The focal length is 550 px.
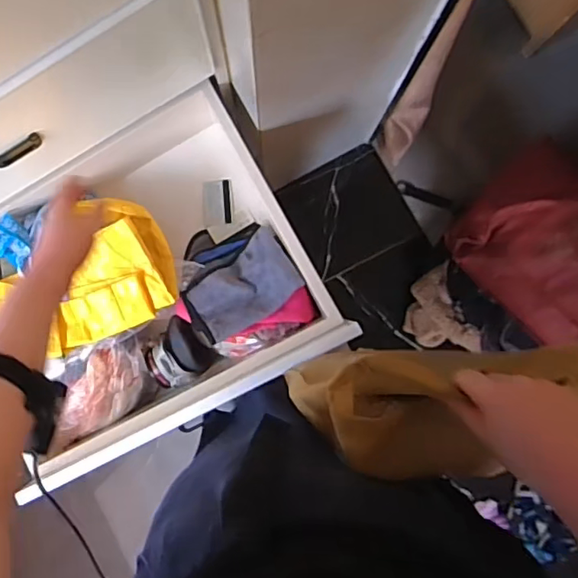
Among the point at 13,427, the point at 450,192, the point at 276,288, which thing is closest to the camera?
the point at 13,427

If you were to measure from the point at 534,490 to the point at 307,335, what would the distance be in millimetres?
446

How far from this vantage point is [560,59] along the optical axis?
1.499 m

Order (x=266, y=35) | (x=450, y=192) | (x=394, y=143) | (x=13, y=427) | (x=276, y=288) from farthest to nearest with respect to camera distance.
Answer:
1. (x=450, y=192)
2. (x=394, y=143)
3. (x=276, y=288)
4. (x=266, y=35)
5. (x=13, y=427)

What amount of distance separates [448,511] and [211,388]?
1.454 ft

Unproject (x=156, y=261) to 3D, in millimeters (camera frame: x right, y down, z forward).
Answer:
(-235, -46, 925)

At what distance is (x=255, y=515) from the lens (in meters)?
0.486

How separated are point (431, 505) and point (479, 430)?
0.076m

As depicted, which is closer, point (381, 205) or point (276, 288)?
point (276, 288)

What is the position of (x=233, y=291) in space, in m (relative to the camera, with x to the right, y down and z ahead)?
(-0.107, 0.005, 0.959)

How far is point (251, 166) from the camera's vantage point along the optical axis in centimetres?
89.8

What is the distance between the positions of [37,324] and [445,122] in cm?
150.4

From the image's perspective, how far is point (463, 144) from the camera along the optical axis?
173.5 centimetres

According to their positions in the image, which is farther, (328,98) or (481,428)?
(328,98)

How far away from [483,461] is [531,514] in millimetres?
51

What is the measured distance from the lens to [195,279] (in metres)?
0.987

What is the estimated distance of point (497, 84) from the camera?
1.618m

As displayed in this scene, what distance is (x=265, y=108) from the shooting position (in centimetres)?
84.3

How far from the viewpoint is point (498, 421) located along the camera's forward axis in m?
0.509

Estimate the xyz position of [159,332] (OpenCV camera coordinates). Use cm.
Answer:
(-25.6, 8.5, 103.4)

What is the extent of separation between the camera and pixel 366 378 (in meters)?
0.538

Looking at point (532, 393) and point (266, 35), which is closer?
point (532, 393)

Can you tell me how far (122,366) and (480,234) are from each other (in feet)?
2.472
